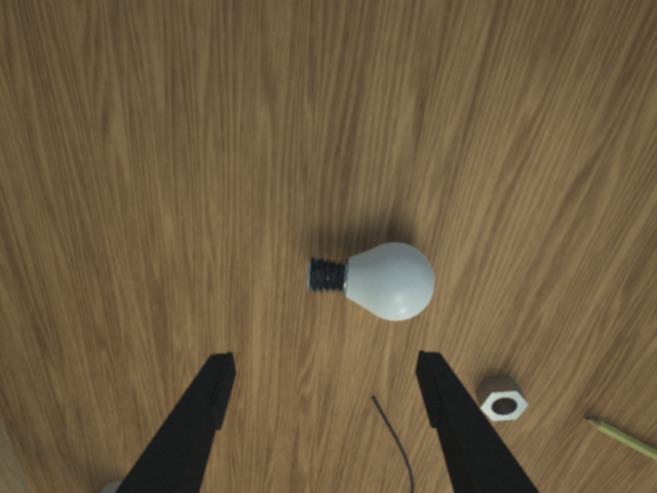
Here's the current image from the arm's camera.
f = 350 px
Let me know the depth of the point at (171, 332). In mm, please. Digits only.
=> 300
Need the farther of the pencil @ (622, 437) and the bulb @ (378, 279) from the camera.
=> pencil
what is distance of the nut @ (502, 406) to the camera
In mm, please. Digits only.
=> 290
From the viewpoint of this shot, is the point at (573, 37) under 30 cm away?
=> yes
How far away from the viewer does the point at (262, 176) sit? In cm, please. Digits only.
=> 23.4
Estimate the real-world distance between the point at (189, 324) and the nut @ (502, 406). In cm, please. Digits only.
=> 27.4
